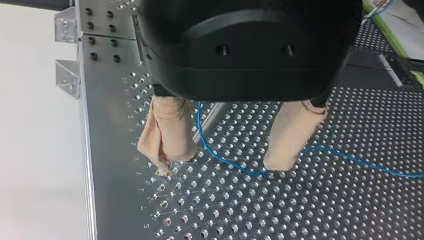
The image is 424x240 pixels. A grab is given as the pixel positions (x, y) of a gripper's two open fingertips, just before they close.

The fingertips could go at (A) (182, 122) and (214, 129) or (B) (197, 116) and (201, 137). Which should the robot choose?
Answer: A

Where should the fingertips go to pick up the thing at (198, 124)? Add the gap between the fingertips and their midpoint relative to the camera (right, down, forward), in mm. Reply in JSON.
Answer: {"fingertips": [[187, 124], [210, 128]], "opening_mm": 34, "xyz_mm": [-22, -4, 417]}

